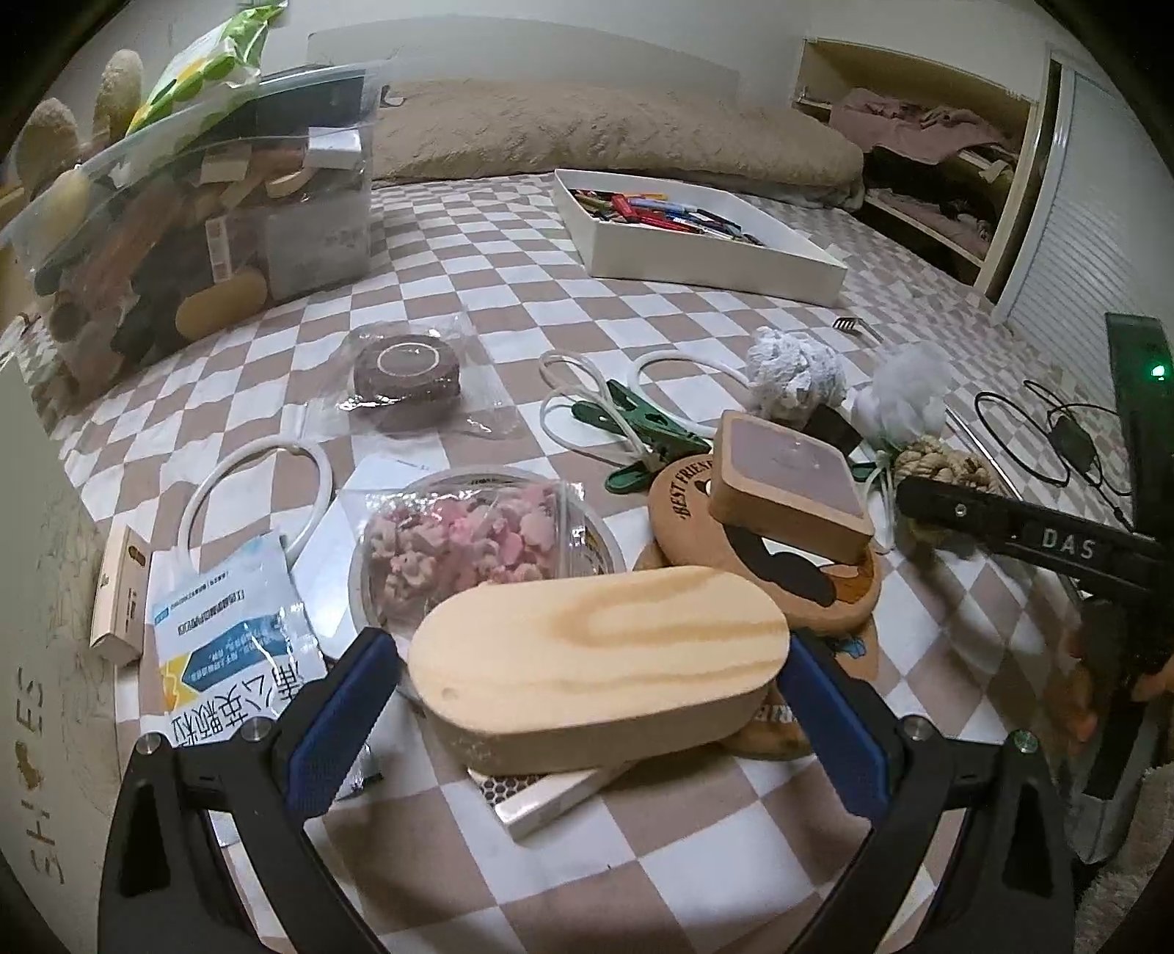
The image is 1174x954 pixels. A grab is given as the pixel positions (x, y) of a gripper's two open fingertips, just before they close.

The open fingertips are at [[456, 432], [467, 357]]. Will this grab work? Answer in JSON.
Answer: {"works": false, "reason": "slips"}

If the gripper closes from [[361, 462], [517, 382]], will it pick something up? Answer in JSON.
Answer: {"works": false, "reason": "slips"}

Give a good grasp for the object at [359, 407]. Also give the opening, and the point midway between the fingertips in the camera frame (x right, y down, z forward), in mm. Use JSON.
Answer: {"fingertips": [[329, 411], [480, 379]], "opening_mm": 76, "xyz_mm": [-85, -53, 200]}

